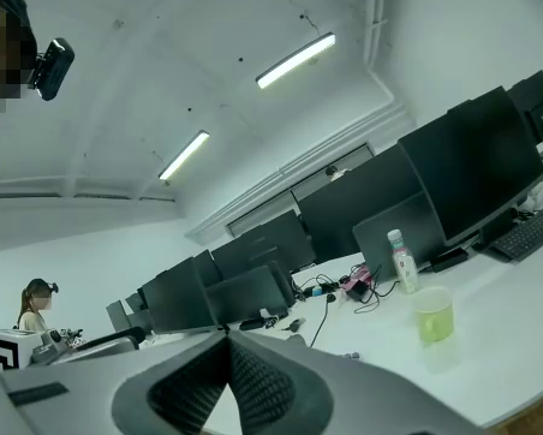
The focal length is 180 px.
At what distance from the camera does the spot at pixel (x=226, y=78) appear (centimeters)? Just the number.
235.3

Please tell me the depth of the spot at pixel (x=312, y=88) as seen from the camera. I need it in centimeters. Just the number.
310.2

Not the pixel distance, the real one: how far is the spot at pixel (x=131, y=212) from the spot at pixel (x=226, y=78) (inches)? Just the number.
118.4

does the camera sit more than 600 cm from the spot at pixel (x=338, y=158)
no

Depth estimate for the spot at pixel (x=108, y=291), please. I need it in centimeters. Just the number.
184.4

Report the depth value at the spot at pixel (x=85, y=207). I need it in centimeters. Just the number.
216.6

